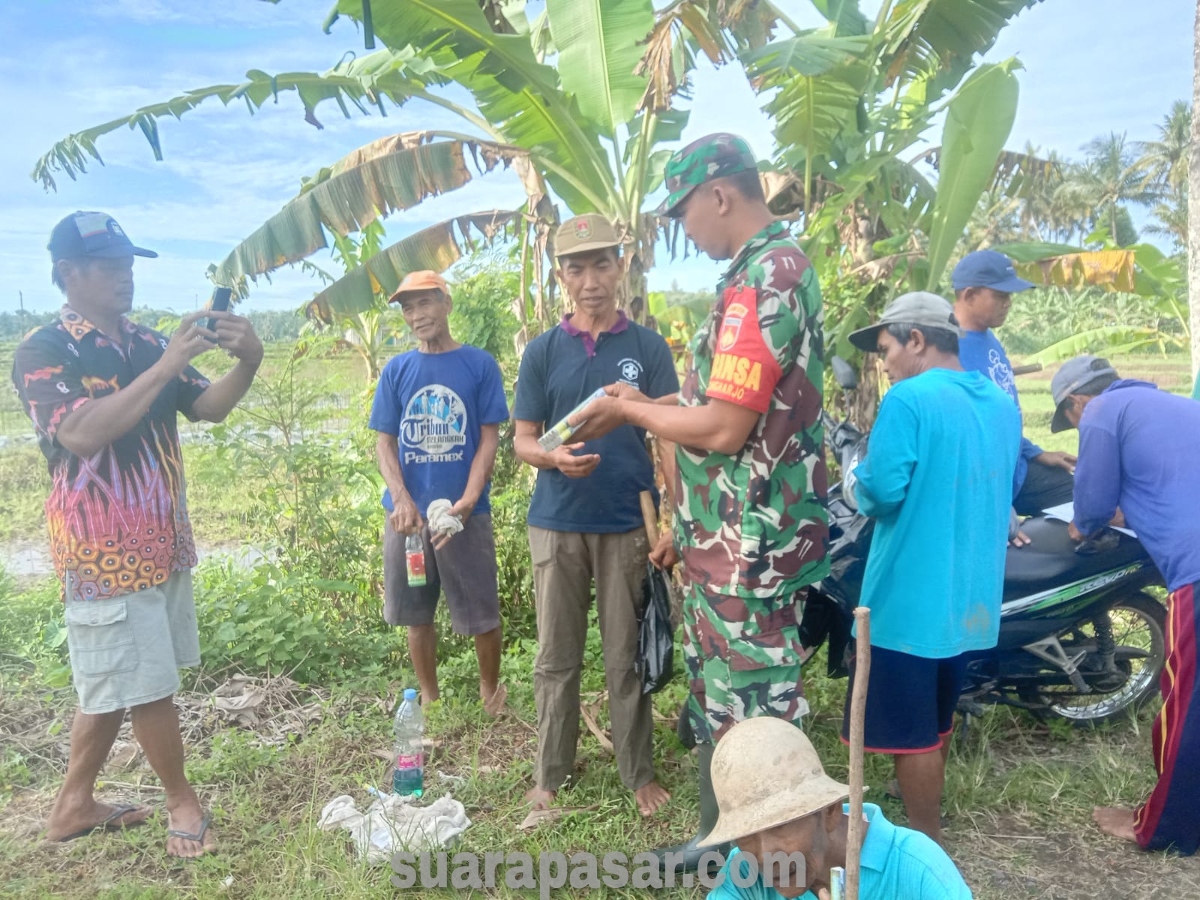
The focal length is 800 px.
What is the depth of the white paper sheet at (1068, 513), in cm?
317.2
